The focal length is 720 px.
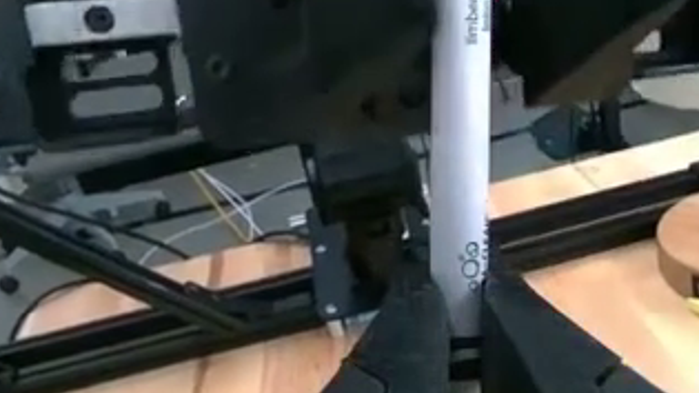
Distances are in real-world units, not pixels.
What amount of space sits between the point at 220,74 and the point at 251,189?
272.1 centimetres

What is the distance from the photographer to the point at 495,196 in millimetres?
768

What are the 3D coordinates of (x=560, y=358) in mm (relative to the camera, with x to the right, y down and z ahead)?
(22, 17, 74)

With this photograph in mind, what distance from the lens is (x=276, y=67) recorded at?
15.4 cm

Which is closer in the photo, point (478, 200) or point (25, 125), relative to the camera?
point (478, 200)

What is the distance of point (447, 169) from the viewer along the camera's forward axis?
0.099 metres

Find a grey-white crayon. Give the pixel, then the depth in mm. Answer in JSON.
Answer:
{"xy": [458, 45], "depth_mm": 98}

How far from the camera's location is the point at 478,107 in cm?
9.9

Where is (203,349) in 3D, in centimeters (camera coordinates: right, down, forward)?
(-12.3, 13.0, 62.8)

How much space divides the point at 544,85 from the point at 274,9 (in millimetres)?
61

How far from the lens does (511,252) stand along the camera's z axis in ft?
2.122

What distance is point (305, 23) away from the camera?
134 millimetres

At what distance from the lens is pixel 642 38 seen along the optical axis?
0.125 m

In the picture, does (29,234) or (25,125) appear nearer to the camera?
(25,125)

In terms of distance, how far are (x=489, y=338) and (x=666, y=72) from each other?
0.132m

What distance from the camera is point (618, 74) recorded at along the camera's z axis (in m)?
0.146

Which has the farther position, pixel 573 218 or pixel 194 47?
pixel 573 218

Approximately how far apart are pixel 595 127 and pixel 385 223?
227.7cm
